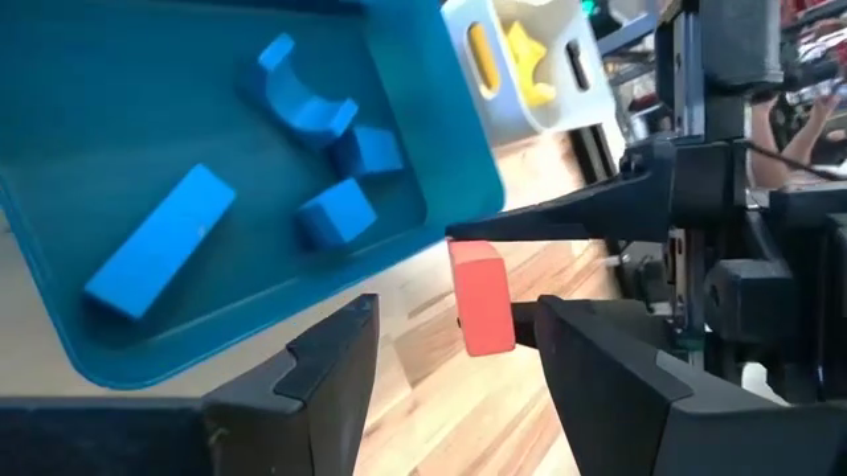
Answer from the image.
Input: Before grasping the blue bin at (x=125, y=110), does the gripper need to go left? Return a boolean.
Output: true
Input: In the direction the gripper is pointing, how far off is the blue bin at (x=125, y=110), in cm?
Output: roughly 11.7 cm
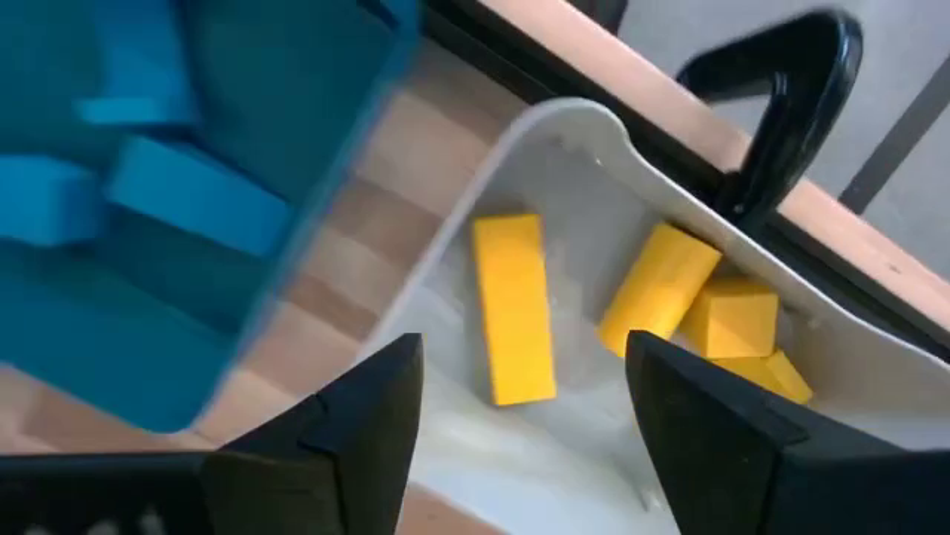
Input: Before grasping the yellow cylinder at (x=677, y=260), does the gripper need to go left? Return a boolean.
Output: false
Input: In the direction the gripper is pointing, how far off is the yellow cylinder at (x=677, y=260), in cm?
Output: roughly 10.6 cm
